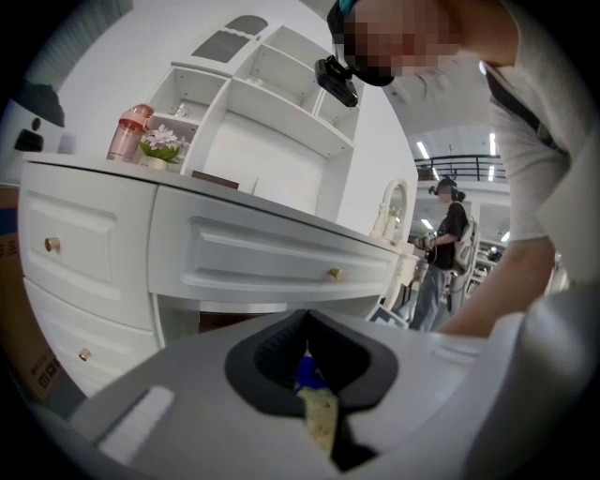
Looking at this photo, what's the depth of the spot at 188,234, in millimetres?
148 mm.
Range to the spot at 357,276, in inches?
12.8 in.
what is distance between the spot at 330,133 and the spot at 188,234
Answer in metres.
0.793 m.
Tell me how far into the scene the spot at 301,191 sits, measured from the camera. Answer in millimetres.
851 mm.
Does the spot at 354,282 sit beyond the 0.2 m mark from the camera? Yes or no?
Yes.
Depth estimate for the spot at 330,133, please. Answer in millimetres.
636 mm.
